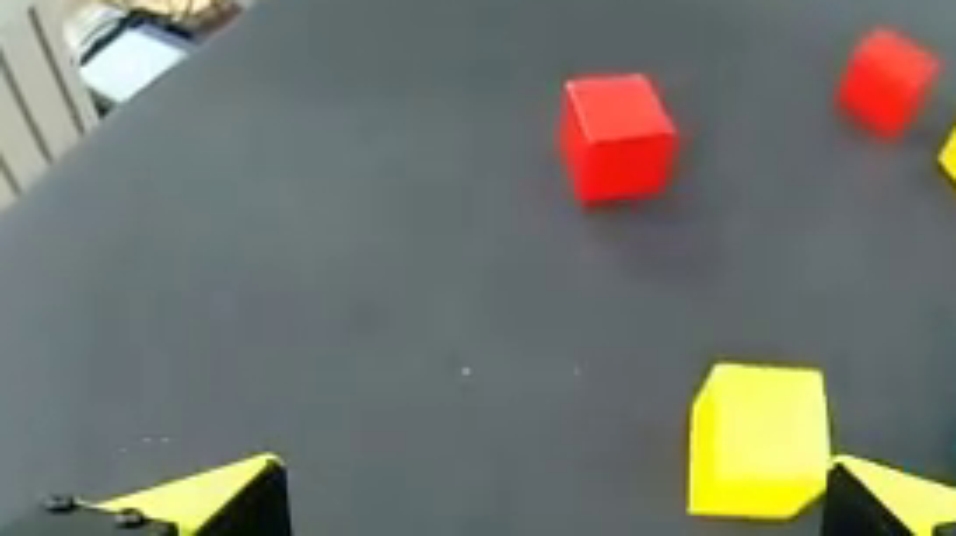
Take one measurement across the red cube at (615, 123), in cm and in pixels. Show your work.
Physical size ≈ 4.2 cm
Edge pixels: (608, 78), (627, 199)
Size in the image = sqrt((627 - 608)^2 + (199 - 78)^2) = 122 px
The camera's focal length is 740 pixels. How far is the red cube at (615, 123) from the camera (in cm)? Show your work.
Depth = focal length * physical size / size in the image = 740 * 4.2 / 122 = 25.5 cm
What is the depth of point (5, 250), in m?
0.210
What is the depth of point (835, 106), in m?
0.304
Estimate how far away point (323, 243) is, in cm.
23.1
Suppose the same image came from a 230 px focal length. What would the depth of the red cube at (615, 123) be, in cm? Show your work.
Depth = focal length * physical size / size in the image = 230 * 4.2 / 122 = 7.9 cm
